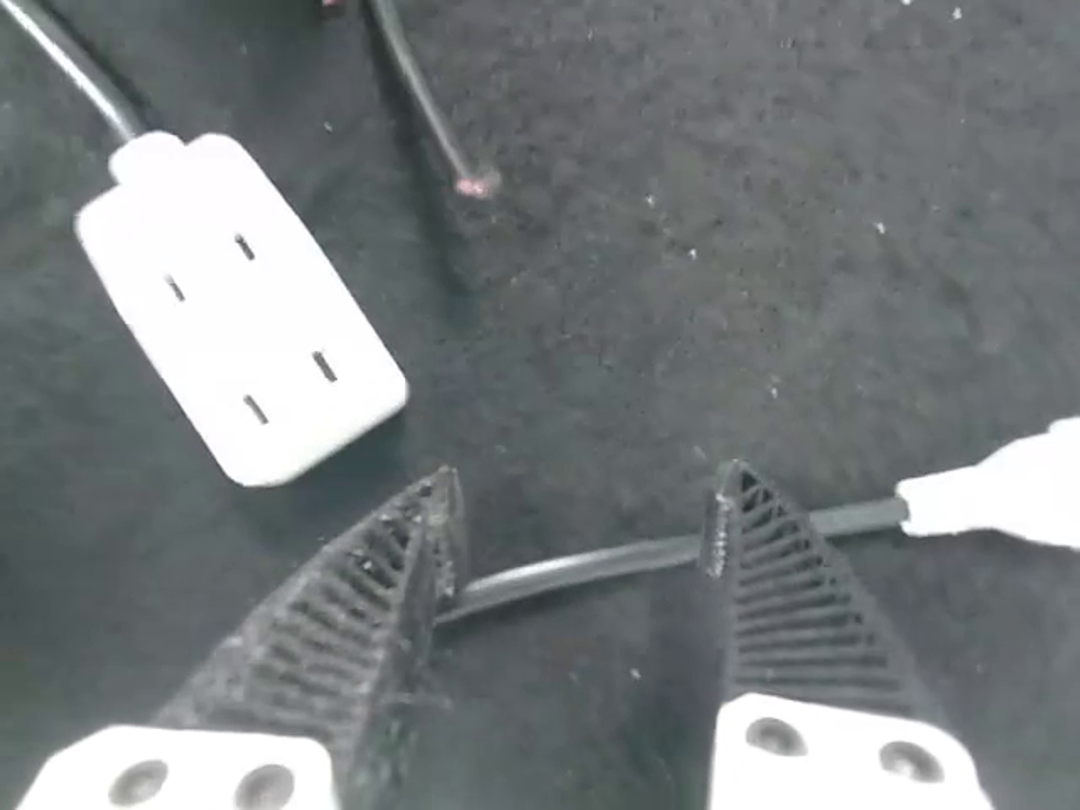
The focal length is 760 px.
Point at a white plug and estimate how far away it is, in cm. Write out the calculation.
Position in the image: (238, 307)
Endpoints: (128, 143), (333, 451)
Span in the image = sqrt((333 - 128)^2 + (451 - 143)^2) = 370 px
Physical span: about 5.8 cm
Depth = focal length * physical span / span in the image = 760 * 5.8 / 370 = 11.9 cm
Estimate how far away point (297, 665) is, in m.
0.09
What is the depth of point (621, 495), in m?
0.14
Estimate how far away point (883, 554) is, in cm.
14.6
